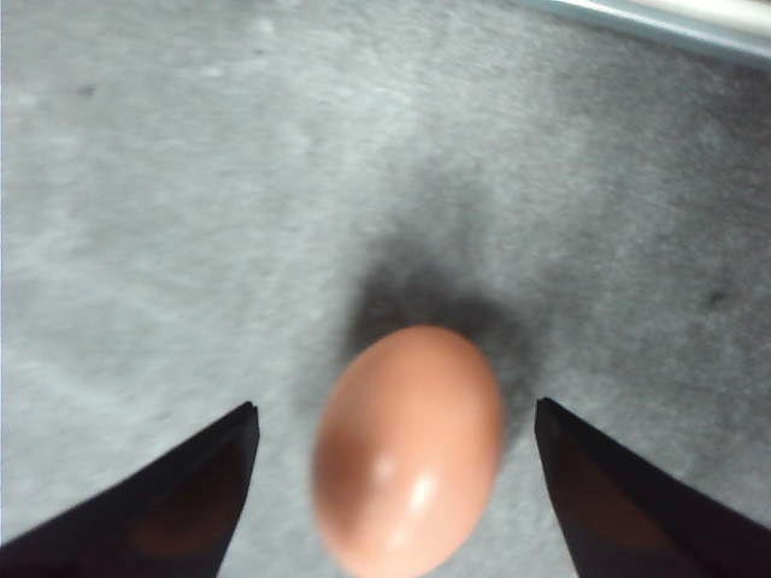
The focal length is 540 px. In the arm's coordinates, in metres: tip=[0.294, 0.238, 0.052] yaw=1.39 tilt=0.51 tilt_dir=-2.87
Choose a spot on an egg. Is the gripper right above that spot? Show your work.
Egg: pixel (411, 438)
Where the gripper would land: (399, 417)
Error right in the picture ~ 0.004 m
Error up in the picture ~ -0.002 m
Picture right, in the arm's axes = (cos(yaw), sin(yaw)) = (cos(1.39), sin(1.39)) = (0.180, 0.984)
Picture up, in the arm's axes = (-sin(yaw), cos(yaw)) = (-0.984, 0.180)
Move = error right * picture right + error up * picture up = 0.004 * (0.180, 0.984) + (-0.002) * (-0.984, 0.180) = (0.003, 0.004) m
Goal = tip + move = (0.294, 0.238) + (0.003, 0.004) = (0.297, 0.242) m
Length of the move = sqrt(0.003**2 + 0.004**2) = 0.005 m
Lined up (within 0.02 m)? 0.005 < 0.02, so yes
